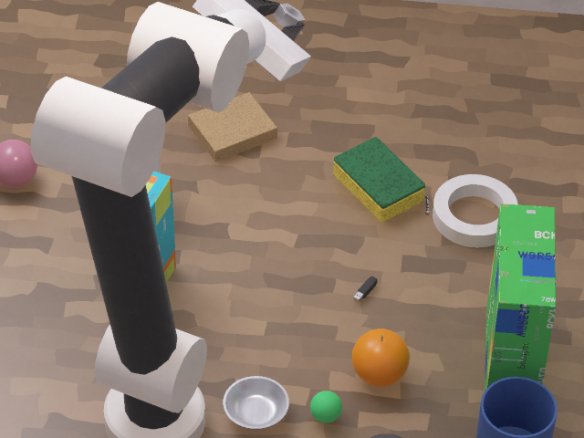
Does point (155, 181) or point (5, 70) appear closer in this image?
point (155, 181)

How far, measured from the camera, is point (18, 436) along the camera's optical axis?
242.2 centimetres

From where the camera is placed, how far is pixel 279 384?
2.454 meters

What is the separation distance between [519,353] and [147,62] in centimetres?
62.7

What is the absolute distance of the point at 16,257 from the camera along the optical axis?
2622 mm

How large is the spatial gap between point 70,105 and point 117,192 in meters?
0.111

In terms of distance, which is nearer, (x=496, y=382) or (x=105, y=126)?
(x=105, y=126)

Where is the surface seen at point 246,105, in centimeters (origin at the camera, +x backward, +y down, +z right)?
(-279.4, -16.2, -6.4)

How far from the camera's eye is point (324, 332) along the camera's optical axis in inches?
99.98

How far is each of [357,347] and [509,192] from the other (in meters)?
0.368

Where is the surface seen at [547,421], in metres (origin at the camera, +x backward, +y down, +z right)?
(-2.381, 0.246, 0.310)

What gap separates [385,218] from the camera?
2.668 metres

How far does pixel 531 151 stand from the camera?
2.768 m

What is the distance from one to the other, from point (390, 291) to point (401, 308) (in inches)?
1.31

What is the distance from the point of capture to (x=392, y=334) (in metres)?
2.458

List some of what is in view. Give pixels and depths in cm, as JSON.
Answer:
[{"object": "plug", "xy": [366, 288], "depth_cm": 257.6}, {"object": "bowl", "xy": [255, 402], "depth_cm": 245.6}]

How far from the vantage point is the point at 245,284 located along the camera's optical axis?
259.5cm

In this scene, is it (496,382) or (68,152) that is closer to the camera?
(68,152)
